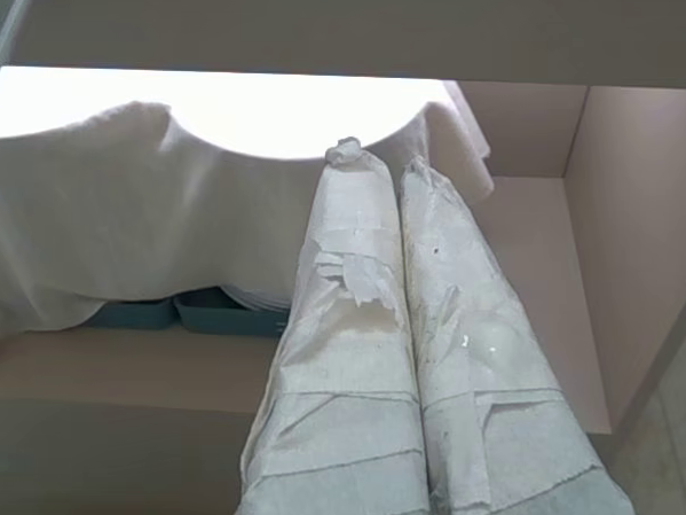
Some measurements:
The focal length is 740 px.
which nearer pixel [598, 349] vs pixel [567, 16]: Pixel [567, 16].
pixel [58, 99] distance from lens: 63 cm.
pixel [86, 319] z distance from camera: 75 cm.
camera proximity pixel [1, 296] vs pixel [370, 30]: Pixel [370, 30].
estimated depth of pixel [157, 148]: 62 cm.
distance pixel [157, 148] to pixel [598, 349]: 47 cm.
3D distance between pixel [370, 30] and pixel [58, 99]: 35 cm.
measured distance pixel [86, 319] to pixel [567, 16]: 56 cm.
